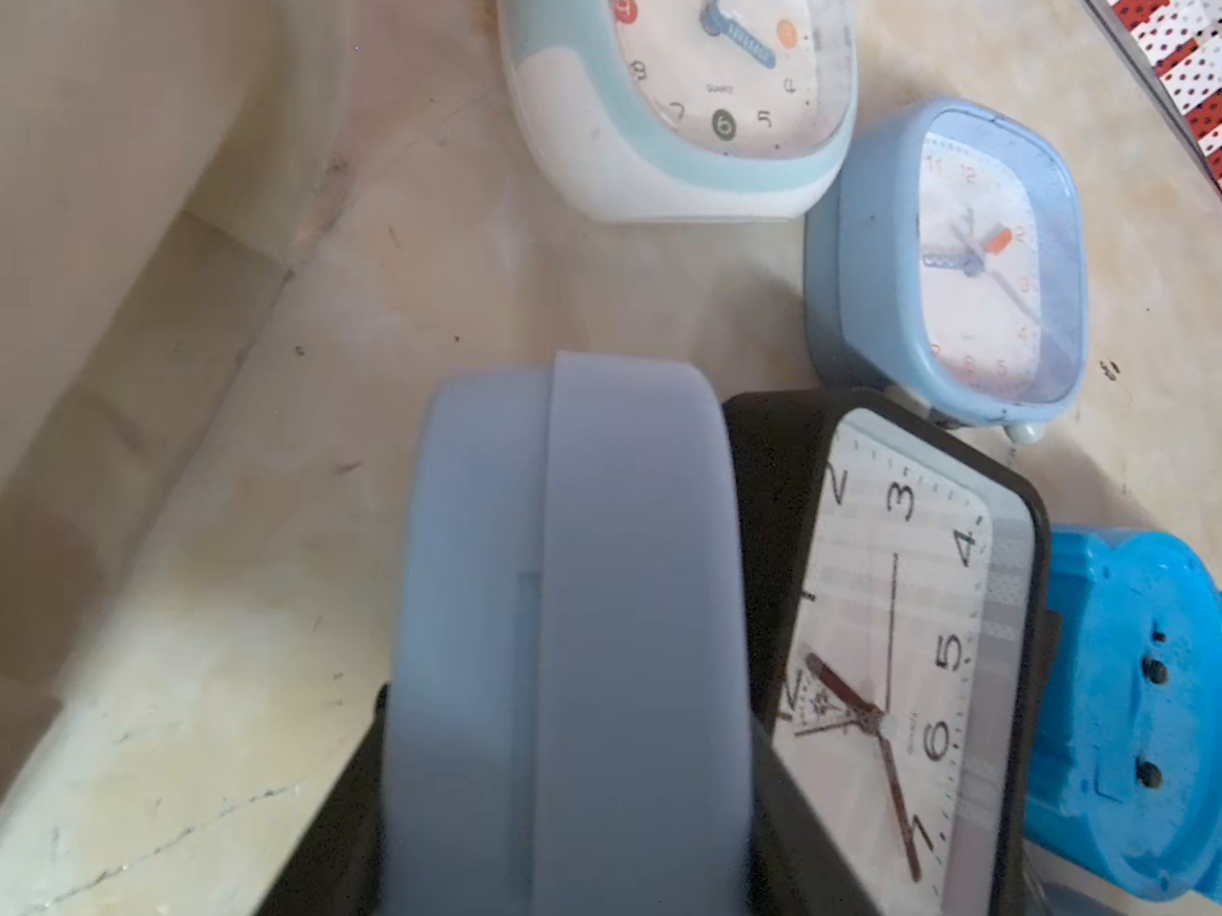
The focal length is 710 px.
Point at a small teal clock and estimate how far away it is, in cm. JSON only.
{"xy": [678, 55], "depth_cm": 18.1}
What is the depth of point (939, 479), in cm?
20.6
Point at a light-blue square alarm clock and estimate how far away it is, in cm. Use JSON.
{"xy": [945, 265], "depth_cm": 21.8}
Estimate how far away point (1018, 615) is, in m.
0.203
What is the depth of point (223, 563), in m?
0.143
